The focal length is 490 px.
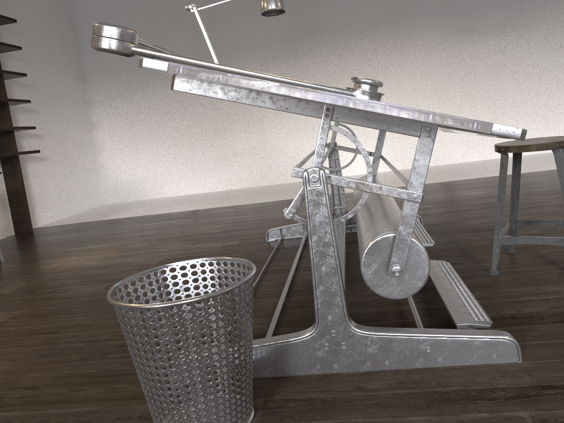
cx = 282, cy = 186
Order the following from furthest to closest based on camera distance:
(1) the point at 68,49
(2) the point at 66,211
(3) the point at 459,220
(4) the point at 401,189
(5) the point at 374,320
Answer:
(1) the point at 68,49
(2) the point at 66,211
(3) the point at 459,220
(5) the point at 374,320
(4) the point at 401,189

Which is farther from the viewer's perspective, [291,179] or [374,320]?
[291,179]

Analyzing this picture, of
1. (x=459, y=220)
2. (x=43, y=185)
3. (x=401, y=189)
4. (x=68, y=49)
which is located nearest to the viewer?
(x=401, y=189)

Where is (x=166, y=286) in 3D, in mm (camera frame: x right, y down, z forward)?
(-574, 501, 2426)

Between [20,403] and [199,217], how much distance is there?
3.07 meters

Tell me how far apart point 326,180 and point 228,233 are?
2.32m

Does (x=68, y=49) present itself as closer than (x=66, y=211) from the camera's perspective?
No

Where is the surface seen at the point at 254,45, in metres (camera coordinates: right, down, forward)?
(-0.36, -1.80, 6.27)

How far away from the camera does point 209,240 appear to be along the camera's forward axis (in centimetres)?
341

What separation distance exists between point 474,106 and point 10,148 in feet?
17.2

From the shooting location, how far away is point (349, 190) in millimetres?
4999

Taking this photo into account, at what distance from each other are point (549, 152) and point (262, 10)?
16.6 feet

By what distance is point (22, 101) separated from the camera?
4.94 m

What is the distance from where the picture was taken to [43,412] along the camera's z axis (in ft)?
4.49

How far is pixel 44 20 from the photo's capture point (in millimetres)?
5919

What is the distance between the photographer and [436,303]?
1.77 m

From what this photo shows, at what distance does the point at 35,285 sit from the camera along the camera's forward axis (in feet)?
9.16

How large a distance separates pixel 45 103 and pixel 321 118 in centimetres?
533

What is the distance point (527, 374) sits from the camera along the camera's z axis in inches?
48.8

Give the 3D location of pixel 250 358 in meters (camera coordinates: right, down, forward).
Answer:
(-0.08, 0.42, 1.18)

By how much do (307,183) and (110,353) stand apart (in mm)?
979

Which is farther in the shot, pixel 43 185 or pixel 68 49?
pixel 68 49

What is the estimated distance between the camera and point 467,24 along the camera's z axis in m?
5.90
